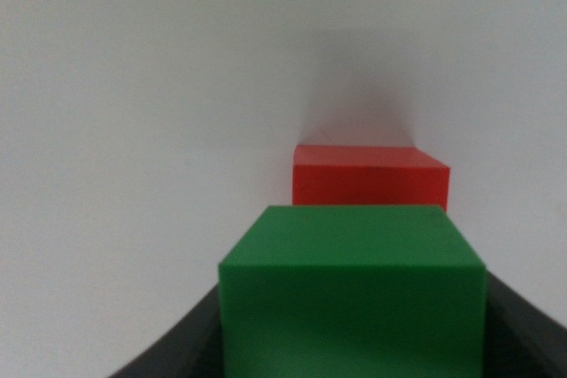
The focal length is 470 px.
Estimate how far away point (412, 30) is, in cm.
18.5
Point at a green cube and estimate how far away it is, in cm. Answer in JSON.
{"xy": [353, 286], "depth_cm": 9.2}
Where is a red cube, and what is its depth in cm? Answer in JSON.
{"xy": [371, 175], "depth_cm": 14.8}
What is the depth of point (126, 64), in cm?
18.1
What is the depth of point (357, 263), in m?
0.092
